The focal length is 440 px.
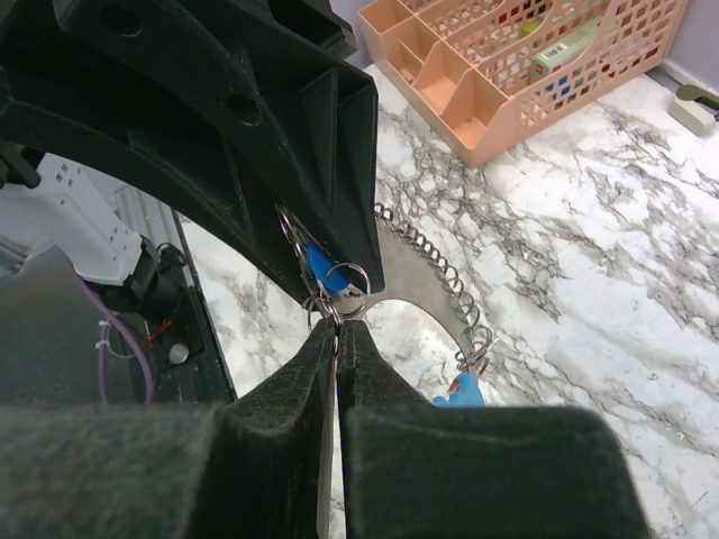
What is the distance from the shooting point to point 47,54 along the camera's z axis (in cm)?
11.3

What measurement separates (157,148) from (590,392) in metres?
0.467

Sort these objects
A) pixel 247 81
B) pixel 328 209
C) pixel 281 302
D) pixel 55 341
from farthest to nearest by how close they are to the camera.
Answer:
pixel 55 341
pixel 281 302
pixel 328 209
pixel 247 81

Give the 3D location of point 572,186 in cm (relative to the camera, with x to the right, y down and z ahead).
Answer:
(27.2, -10.9, 56.7)

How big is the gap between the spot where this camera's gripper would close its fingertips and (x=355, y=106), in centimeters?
8.0

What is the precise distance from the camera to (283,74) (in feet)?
0.461

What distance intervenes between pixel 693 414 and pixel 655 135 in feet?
1.164

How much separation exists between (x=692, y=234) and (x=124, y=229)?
0.643m

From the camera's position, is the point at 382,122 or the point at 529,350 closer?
the point at 529,350

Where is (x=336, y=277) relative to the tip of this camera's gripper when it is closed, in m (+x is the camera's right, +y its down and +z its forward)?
(-0.002, -0.016, 0.004)

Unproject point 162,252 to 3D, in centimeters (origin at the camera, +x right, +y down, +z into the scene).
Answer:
(-31.0, -3.0, 68.5)

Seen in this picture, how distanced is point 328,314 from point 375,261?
0.026 m

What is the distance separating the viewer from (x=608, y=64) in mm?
580

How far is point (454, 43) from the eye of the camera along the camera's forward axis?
640 mm

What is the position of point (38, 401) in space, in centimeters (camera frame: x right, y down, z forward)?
(-46.7, 18.8, 63.2)

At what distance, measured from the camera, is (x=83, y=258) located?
0.469 m

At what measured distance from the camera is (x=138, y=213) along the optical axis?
0.760 m

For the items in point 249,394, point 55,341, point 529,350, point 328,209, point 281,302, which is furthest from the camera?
point 55,341

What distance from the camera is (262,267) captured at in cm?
16.2

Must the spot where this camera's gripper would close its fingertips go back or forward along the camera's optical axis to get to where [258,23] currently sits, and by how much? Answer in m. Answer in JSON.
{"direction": "back", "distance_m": 0.032}

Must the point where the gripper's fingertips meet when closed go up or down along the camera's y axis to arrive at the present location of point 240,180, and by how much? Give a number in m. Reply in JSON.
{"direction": "up", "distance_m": 0.051}

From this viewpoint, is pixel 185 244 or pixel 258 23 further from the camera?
pixel 185 244

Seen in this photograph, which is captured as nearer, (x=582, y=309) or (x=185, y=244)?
(x=582, y=309)

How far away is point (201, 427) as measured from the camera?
0.108ft

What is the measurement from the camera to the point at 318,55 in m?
0.138

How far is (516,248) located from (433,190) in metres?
0.145

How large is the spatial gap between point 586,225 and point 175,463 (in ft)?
1.929
